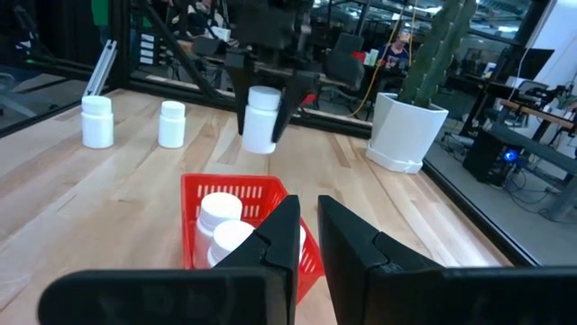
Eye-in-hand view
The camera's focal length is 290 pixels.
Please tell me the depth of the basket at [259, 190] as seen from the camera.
14.1 inches
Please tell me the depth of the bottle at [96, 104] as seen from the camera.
16.5 inches
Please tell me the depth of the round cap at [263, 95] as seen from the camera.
12.3 inches
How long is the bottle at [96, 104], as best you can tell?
3.1 inches
